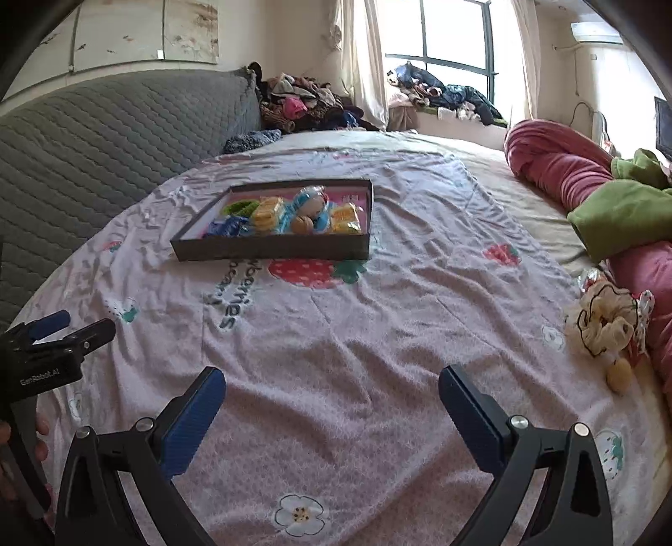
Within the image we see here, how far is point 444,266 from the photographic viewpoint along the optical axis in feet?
0.939

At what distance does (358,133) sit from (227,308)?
4.836 feet

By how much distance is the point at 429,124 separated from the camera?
2.146 metres

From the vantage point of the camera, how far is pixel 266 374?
186 millimetres

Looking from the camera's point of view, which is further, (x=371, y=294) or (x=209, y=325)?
(x=371, y=294)

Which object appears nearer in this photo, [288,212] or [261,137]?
[288,212]

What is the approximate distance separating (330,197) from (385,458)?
1.456ft

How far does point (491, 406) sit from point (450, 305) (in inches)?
6.94

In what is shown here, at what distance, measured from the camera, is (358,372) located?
18.1 centimetres

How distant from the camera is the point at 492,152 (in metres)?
1.084

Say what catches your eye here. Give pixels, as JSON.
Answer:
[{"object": "pink blanket", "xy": [554, 164]}]

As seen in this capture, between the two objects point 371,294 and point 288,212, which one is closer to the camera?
point 371,294

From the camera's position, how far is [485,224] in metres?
0.378

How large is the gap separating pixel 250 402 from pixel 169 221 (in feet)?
1.600

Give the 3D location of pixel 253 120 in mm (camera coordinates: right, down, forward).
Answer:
(-534, -1144, 1365)

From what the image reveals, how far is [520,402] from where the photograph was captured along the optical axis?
0.142 m

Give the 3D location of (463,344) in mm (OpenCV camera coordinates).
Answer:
(108, 42, 194)

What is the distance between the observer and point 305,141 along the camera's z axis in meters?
1.170
